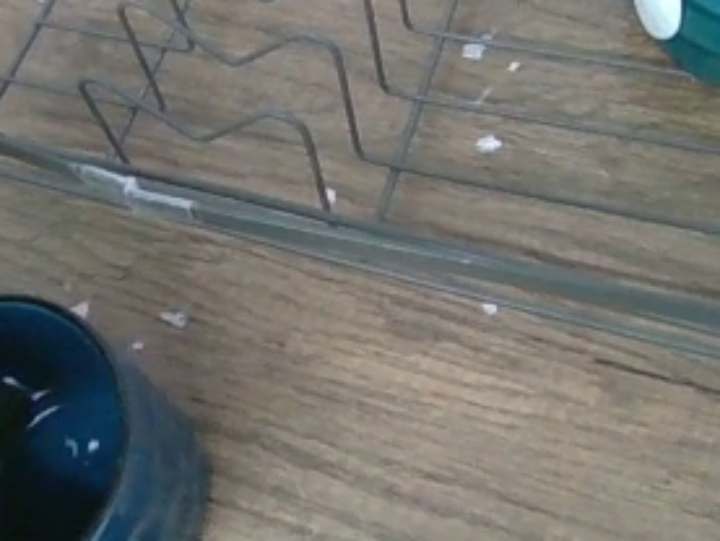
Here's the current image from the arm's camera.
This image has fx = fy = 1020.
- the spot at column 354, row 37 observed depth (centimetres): 42
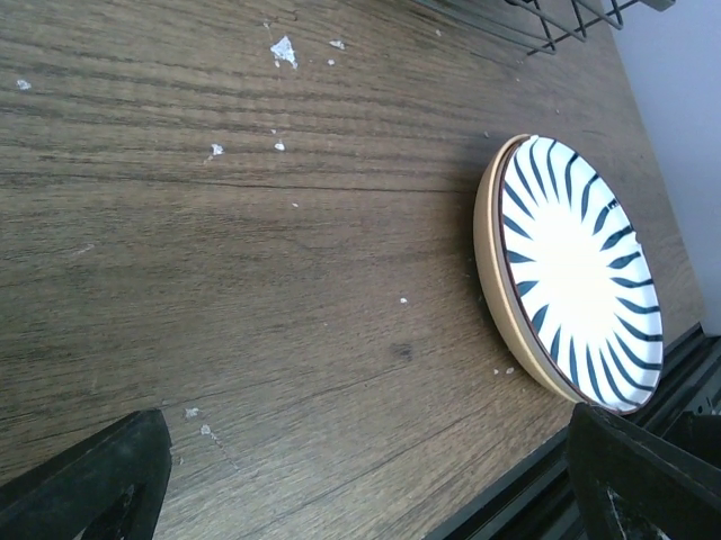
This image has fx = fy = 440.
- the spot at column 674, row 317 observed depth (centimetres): 51
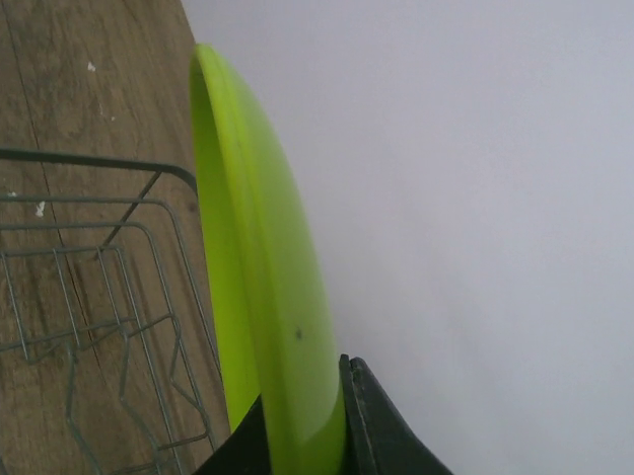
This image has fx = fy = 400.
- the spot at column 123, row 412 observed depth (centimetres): 29
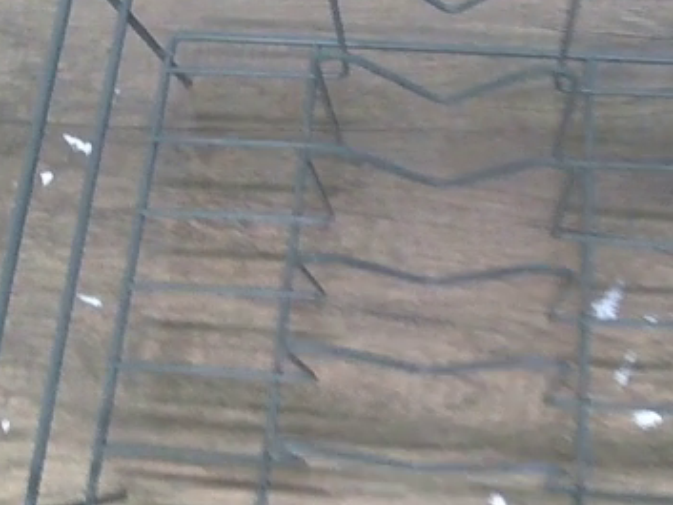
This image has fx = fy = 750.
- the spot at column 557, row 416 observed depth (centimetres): 27
